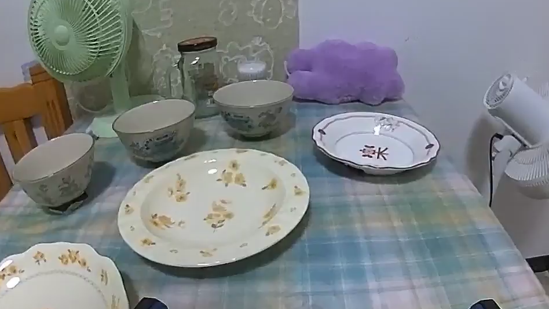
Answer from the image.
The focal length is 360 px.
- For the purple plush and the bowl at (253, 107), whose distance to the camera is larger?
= purple plush
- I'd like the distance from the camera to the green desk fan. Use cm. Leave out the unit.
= 40.2
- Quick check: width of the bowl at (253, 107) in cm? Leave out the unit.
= 9.9
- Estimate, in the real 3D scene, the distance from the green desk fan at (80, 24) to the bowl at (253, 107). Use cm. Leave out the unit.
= 31.2
